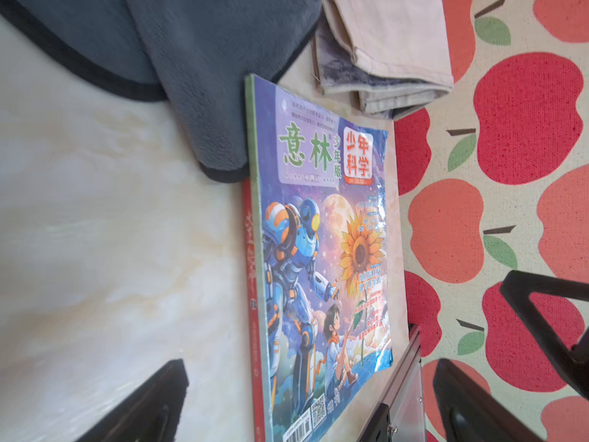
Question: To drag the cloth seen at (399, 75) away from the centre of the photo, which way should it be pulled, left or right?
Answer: Right.

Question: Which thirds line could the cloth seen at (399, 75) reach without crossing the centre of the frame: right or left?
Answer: Right.

